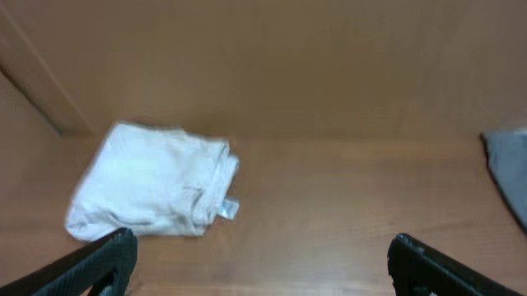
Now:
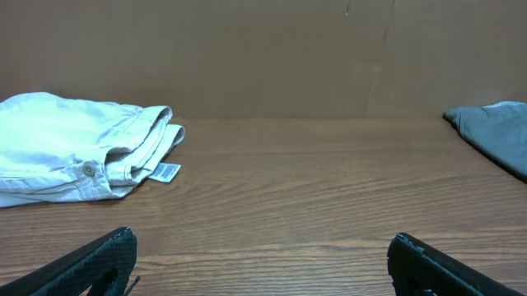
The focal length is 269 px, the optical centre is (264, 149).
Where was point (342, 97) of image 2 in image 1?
[379, 123]
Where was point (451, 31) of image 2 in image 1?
[505, 69]
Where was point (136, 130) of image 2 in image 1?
[205, 168]
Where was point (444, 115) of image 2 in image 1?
[480, 135]
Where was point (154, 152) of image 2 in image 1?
[220, 190]
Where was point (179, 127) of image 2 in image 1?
[236, 161]
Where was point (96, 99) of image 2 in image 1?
[169, 125]
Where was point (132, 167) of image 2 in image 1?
[207, 209]
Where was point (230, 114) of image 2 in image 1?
[276, 135]
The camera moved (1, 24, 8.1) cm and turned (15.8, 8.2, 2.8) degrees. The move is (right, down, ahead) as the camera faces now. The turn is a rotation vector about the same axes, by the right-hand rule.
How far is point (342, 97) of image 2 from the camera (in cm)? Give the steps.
In image 1: (379, 123)
Lens distortion: small
With the camera's turn undone = (379, 123) rotated by (-15.8, -8.2, -2.8) degrees = (337, 193)
Parallax in y = 193 - 97 = 96 px
Pixels from centre = 193 - 149 = 44 px
Depth = (focal length * move down - pixels from centre * move ahead) / parallax = (269 * 24 - 44 * 8.1) / 96 = (6456 - 356.4) / 96 = 6099.6 / 96 = 63.5 cm
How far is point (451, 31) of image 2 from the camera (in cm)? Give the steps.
In image 1: (505, 69)
Lens distortion: small
With the camera's turn undone = (505, 69) rotated by (-15.8, -8.2, -2.8) degrees = (433, 141)
Parallax in y = 141 - 31 = 110 px
Pixels from centre = 141 - 149 = -8 px
Depth = (focal length * move down - pixels from centre * move ahead) / parallax = (269 * 24 - (-8) * 8.1) / 110 = (6456 - (-64.8)) / 110 = 6520.8 / 110 = 59.3 cm
